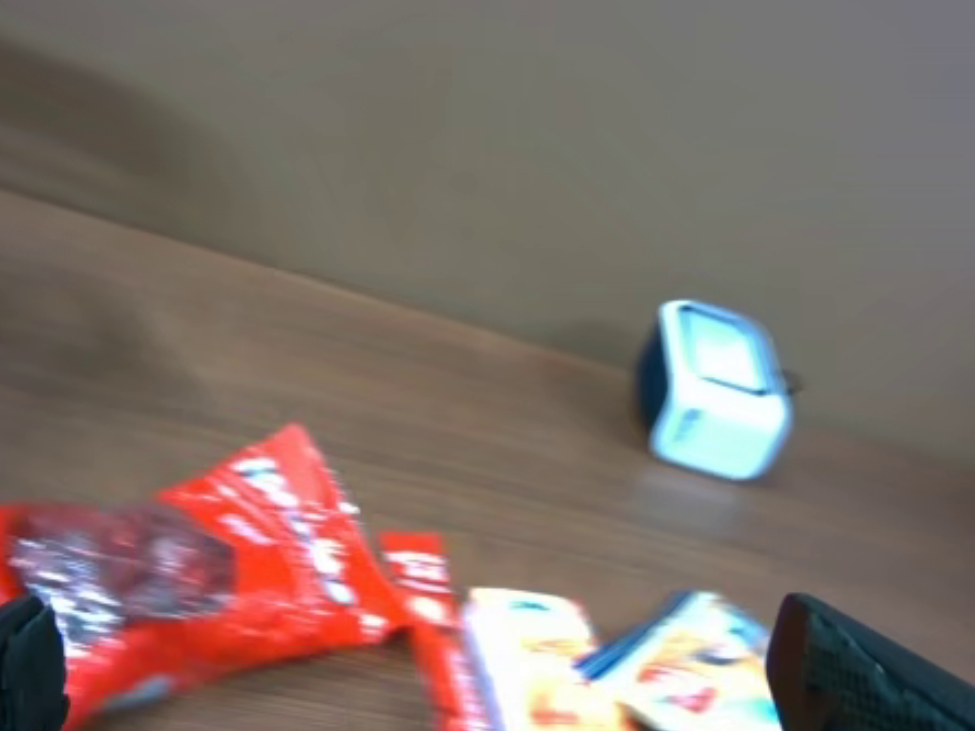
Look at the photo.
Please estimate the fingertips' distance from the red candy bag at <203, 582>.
About 7.3 inches from the red candy bag at <203, 582>.

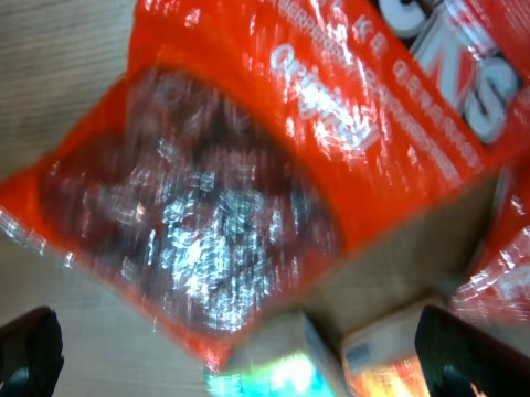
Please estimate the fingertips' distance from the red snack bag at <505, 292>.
About 3.9 inches from the red snack bag at <505, 292>.

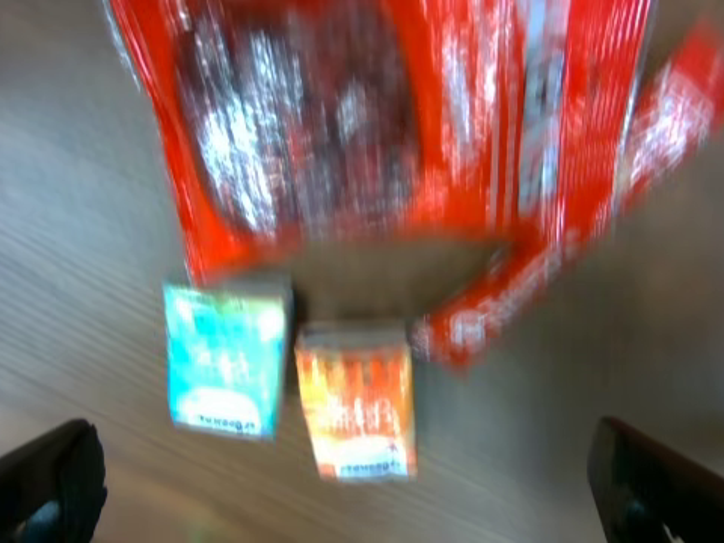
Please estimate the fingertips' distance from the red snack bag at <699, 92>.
About 6.9 inches from the red snack bag at <699, 92>.

